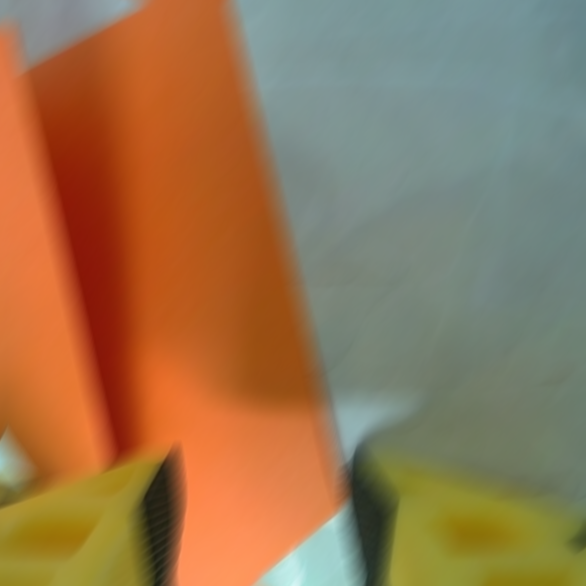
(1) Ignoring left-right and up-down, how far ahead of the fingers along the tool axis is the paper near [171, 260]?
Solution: ~2.0 cm
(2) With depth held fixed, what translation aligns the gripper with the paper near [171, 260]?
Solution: 1.7 cm to the left, then 3.5 cm up
